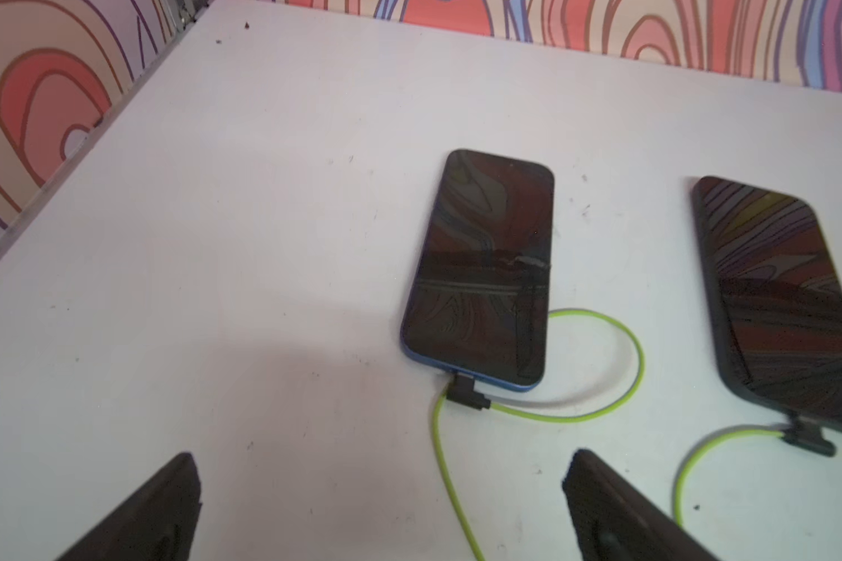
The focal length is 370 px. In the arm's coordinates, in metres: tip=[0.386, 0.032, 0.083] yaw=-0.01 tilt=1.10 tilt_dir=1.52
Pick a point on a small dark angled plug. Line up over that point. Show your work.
Small dark angled plug: at (465, 393)
Where the gripper would land: (366, 506)
Gap right in the image ≈ 0.046 m
Gap up in the image ≈ 0.041 m
Image right, in the arm's axes = (cos(yaw), sin(yaw)) = (cos(-0.01), sin(-0.01)) = (1.000, -0.010)
Image up, in the arm's axes = (-sin(yaw), cos(yaw)) = (0.010, 1.000)
Move = gap right × image right + gap up × image up = 0.046 × (1.000, -0.010) + 0.041 × (0.010, 1.000) = (0.046, 0.041) m
New position = tip + move = (0.386, 0.032) + (0.046, 0.041) = (0.432, 0.073) m
Distance to move = √(0.046² + 0.041²) = 0.062 m
Lined up already (within 0.02 m)? 0.062 ≥ 0.02, so no
